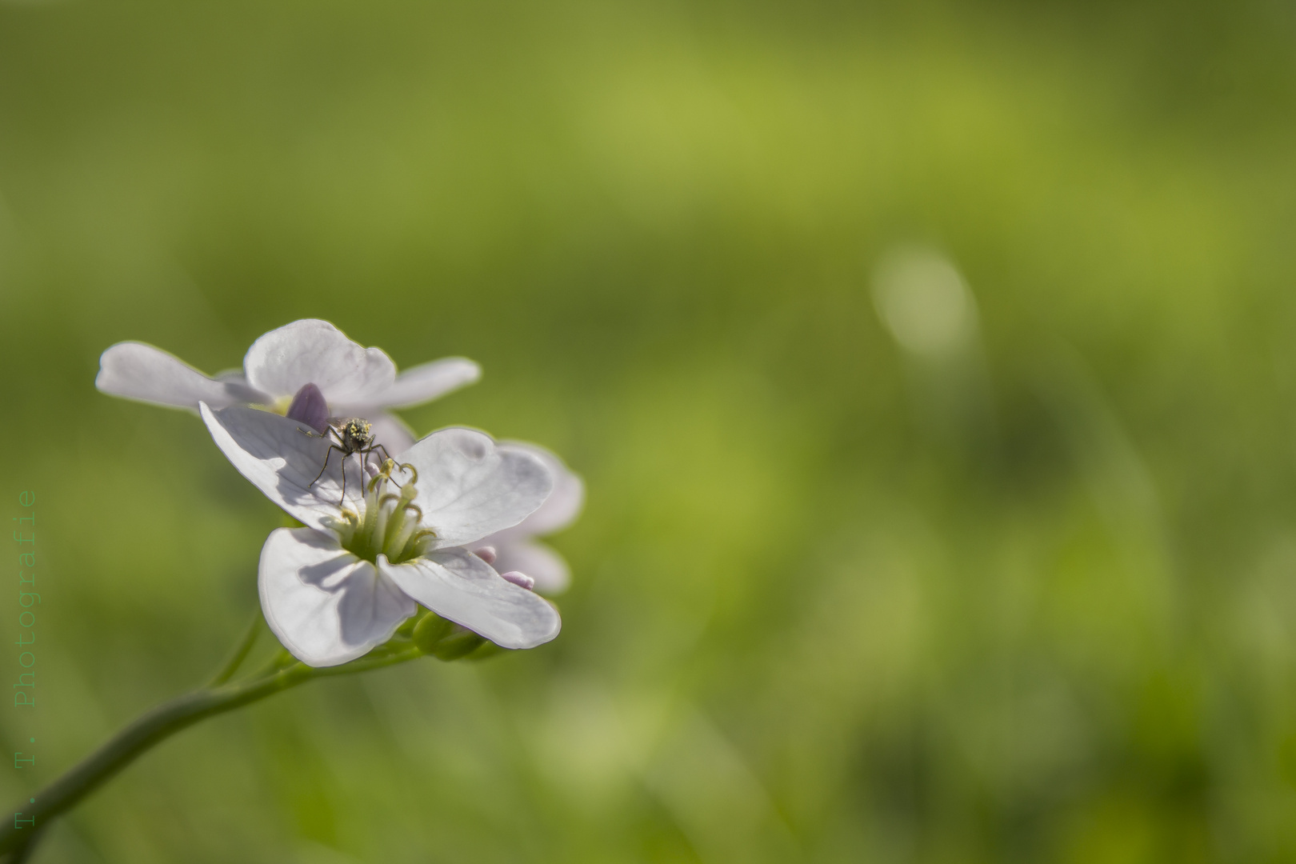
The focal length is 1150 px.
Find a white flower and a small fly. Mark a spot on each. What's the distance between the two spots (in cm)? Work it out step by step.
White flower: pixel (290, 376), depth ≈ 4.9 cm
Small fly: pixel (346, 443), depth ≈ 5.1 cm
Gap across the image ≈ 0.3 cm
Depth gap = 5.1 - 4.9 = 0.2 cm
Total distance = √(gap across the image² + depth gap²) = √(0.3² + 0.2²) = 0.4 cm
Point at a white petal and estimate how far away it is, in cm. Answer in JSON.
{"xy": [476, 598], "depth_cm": 4.5}
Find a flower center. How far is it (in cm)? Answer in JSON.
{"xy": [386, 518], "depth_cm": 5.0}
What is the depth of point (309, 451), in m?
0.050
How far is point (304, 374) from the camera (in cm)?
4.9
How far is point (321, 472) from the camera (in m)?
0.050
